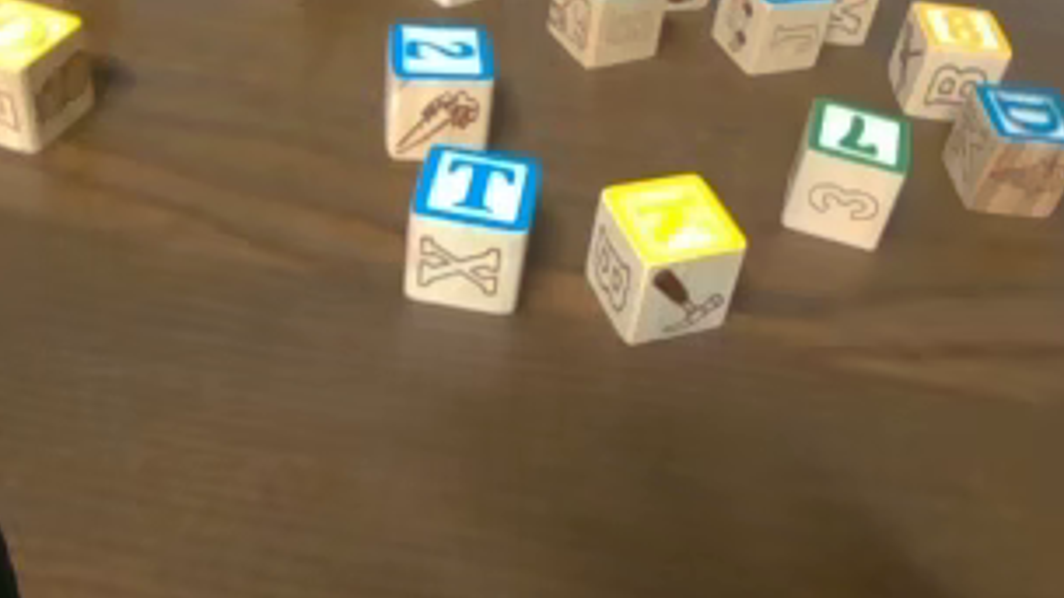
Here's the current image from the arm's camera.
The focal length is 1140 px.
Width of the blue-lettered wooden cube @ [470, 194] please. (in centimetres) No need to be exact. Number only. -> 3
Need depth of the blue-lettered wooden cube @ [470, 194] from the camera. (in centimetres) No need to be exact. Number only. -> 29
